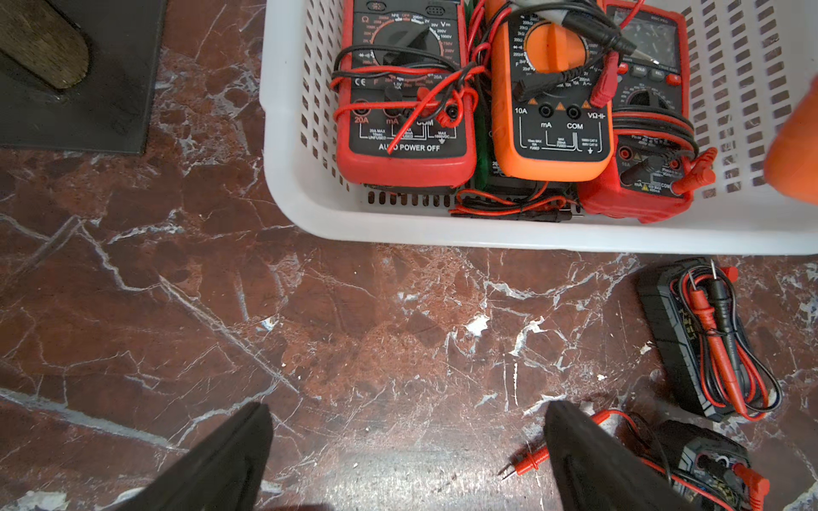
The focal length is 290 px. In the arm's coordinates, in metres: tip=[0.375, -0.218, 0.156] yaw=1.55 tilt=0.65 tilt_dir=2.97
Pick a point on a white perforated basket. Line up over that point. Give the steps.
White perforated basket: pixel (442, 232)
Spot straight below the gripper: (386, 351)
Error right in the picture ≈ 0.022 m
Error up in the picture ≈ 0.068 m
Picture right, in the arm's axes = (cos(yaw), sin(yaw)) = (cos(1.55), sin(1.55)) = (0.021, 1.000)
Picture up, in the arm's axes = (-sin(yaw), cos(yaw)) = (-1.000, 0.021)
Move = error right * picture right + error up * picture up = 0.022 * (0.021, 1.000) + 0.068 * (-1.000, 0.021) = (-0.068, 0.023) m
New position = tip + move = (0.375, -0.218) + (-0.068, 0.023) = (0.307, -0.195) m
Distance to move = sqrt((-0.068)^2 + 0.023^2) = 0.072 m
Lined up already (within 0.02 m)? 0.072 >= 0.02, so no
